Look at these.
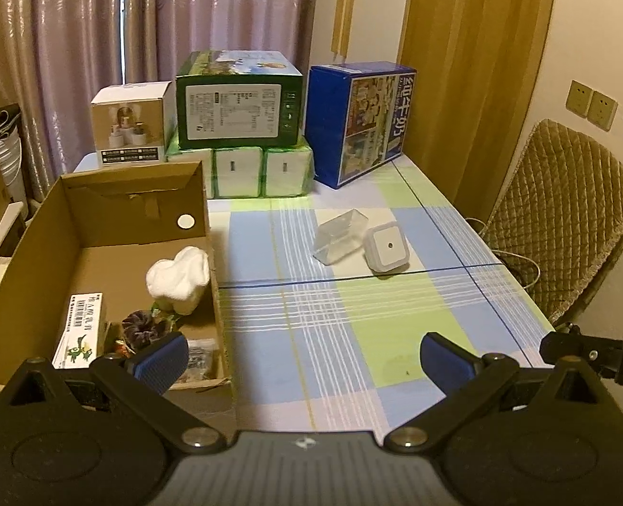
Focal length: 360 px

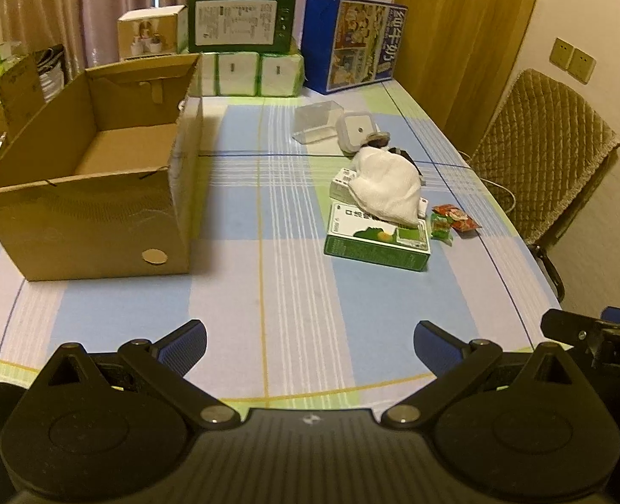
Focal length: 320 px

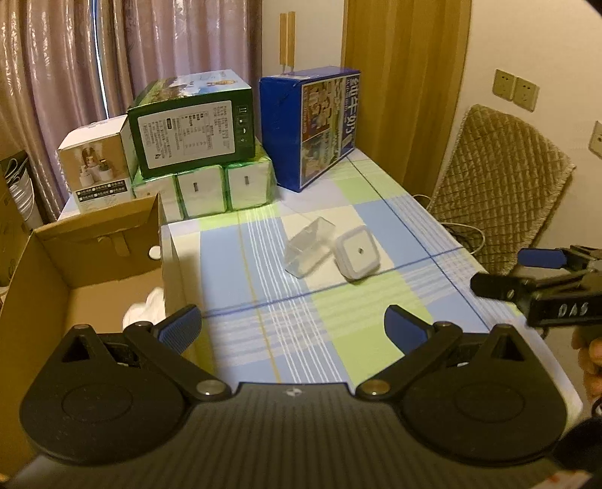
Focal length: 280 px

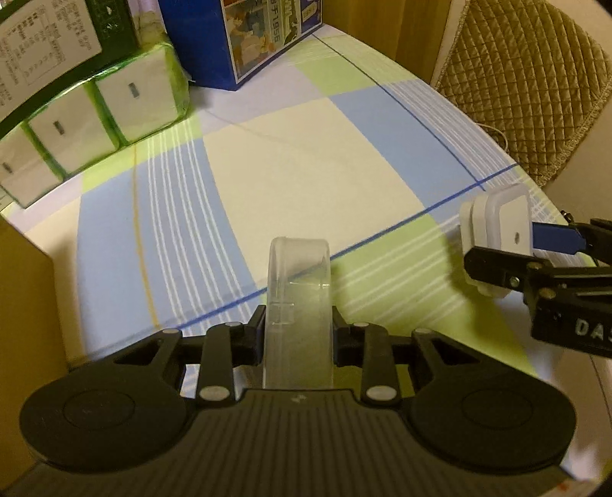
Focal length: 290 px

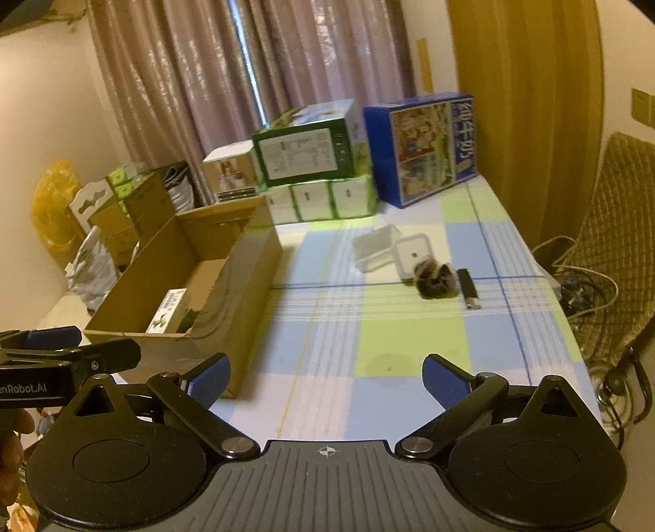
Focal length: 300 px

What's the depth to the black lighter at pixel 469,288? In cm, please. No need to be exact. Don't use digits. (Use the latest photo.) forty-four centimetres
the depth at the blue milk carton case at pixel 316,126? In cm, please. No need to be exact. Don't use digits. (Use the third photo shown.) fifty-three centimetres
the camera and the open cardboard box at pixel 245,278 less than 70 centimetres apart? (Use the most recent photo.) yes
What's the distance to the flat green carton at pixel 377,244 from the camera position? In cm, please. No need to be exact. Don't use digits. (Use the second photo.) thirty-three centimetres
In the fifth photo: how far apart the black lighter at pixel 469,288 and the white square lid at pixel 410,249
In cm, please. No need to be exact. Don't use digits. eleven centimetres
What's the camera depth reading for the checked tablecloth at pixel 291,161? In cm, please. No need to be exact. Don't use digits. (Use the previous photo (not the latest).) twenty-four centimetres
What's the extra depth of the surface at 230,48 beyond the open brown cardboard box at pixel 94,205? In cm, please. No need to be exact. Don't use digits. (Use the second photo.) thirty centimetres
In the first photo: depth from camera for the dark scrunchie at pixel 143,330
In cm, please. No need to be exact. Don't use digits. thirty-five centimetres
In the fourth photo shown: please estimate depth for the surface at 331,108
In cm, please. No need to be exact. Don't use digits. twenty-eight centimetres
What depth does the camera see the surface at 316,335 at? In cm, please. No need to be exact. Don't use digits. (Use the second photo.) twenty-nine centimetres
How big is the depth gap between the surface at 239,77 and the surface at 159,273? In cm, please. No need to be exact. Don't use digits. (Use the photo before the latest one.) ten centimetres
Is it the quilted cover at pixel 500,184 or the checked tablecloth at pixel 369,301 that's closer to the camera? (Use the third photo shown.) the checked tablecloth
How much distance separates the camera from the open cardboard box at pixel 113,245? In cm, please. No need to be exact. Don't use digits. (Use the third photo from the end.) thirty-four centimetres
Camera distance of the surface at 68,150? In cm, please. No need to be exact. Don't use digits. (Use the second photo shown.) thirty-six centimetres
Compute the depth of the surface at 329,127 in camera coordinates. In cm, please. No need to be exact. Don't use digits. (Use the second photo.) fifty-one centimetres
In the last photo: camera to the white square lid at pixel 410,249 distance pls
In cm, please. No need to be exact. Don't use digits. forty-seven centimetres
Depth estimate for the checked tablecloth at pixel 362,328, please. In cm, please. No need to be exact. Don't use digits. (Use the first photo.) forty-three centimetres
